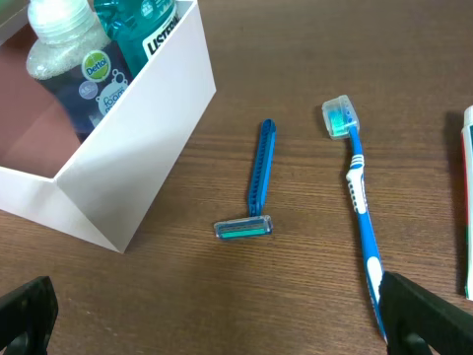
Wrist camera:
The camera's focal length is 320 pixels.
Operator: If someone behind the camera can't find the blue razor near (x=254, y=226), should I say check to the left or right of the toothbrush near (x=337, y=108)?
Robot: left
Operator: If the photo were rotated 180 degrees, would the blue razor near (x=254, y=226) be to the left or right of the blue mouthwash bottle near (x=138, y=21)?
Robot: left
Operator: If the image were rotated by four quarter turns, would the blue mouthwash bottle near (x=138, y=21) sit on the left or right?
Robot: left
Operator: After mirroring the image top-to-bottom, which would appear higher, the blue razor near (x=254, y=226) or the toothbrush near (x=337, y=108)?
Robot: the blue razor
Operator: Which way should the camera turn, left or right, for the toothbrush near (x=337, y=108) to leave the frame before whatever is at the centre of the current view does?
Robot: left
